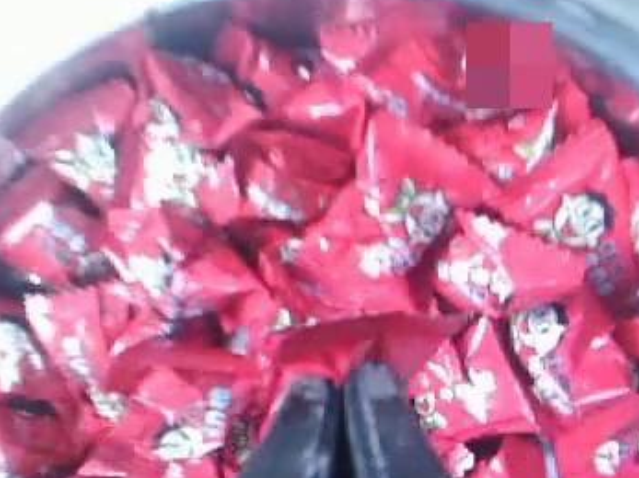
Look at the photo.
Question: Quick one: depth of point (199,254), in inches?
Answer: about 8.0 in

Question: Quick one: depth of point (30,318), in inches?
Answer: about 9.0 in

Question: Quick one: depth of point (46,322), in inches?
Answer: about 8.9 in

Question: Quick one: depth of point (256,184), in inches?
Answer: about 7.6 in

Question: Quick one: depth of point (162,328), in inches?
Answer: about 8.6 in

